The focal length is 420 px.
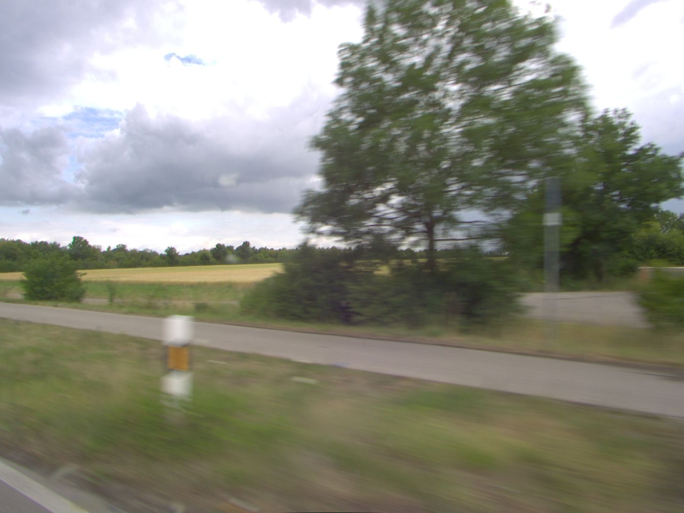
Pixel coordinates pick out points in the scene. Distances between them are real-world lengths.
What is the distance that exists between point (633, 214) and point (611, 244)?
182 cm

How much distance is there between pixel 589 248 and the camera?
2129 centimetres

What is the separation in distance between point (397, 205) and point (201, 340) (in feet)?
21.3

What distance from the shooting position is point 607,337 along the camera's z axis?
7.95 m

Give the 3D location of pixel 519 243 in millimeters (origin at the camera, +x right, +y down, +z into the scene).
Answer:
(3824, -264, 9176)

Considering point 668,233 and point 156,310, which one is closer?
point 156,310

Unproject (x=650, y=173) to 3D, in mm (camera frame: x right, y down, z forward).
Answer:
(14103, -3659, 19724)

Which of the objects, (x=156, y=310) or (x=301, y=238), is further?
(x=156, y=310)

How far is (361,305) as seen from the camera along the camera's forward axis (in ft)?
34.9

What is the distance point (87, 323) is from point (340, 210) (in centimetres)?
706

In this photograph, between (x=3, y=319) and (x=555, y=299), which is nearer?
(x=3, y=319)

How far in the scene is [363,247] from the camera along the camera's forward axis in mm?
10816

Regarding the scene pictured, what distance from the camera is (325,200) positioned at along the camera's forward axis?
29.5ft

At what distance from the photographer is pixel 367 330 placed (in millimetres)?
9489

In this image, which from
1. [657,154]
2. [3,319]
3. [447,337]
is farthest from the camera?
[657,154]

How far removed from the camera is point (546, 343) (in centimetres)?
772

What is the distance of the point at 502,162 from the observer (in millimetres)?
8494

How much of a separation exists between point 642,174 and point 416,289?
15998 mm

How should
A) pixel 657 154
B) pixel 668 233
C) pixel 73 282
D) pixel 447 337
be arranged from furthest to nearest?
pixel 668 233 > pixel 657 154 > pixel 73 282 > pixel 447 337

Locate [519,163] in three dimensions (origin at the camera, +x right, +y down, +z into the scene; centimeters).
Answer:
(388, -196, 935)

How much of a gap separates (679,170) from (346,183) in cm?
1984

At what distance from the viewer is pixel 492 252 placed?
10.6 m

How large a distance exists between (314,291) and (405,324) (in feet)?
8.85
